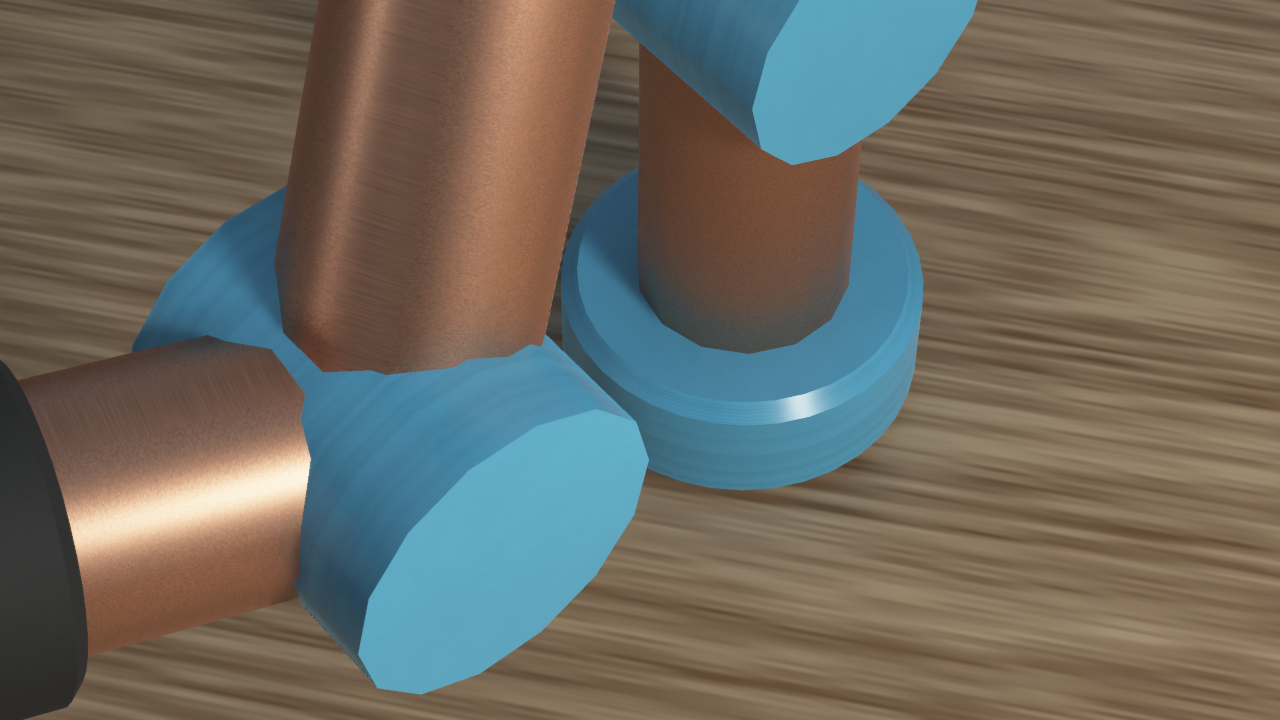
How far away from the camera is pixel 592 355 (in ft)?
2.540

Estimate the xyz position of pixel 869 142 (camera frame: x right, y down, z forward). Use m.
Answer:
(0.062, -0.059, 0.859)

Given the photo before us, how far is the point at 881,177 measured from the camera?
0.851 m

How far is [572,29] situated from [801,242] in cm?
19.6

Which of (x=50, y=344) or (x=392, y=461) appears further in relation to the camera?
(x=50, y=344)

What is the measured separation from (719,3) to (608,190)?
0.489 ft

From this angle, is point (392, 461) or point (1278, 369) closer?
point (392, 461)

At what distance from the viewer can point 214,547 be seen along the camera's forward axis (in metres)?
0.569

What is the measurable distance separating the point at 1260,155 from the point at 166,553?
0.395 meters

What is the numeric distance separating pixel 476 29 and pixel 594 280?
24.1cm

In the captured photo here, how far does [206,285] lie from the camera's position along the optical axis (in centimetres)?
59.1

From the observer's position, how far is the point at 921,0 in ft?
2.240

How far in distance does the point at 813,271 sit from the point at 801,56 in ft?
0.329

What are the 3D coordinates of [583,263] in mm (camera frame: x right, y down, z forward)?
(-14, -24, 787)

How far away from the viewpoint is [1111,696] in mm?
753

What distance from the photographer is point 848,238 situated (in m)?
0.764

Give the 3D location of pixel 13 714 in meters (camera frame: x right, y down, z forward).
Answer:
(-0.111, 0.063, 0.565)

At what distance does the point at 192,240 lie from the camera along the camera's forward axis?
83.7cm

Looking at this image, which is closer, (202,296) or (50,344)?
(202,296)

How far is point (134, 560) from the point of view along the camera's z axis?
56.3 cm

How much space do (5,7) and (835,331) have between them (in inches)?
10.54
